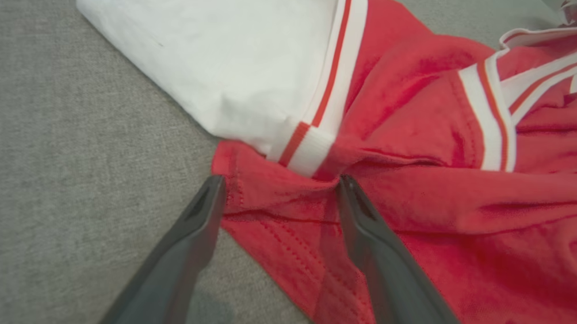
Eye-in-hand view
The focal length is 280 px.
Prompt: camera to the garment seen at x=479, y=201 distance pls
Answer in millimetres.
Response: Around 105 mm.

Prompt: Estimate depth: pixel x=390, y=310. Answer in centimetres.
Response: Pixel x=390, y=310 sits about 6.3 cm away.

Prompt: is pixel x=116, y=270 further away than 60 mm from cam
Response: Yep

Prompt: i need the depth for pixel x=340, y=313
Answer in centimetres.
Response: 10.1 cm or so.

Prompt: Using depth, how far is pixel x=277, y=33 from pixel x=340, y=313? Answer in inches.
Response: The distance is about 5.4 in.

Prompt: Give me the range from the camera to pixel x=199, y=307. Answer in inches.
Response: Close to 3.5 in.

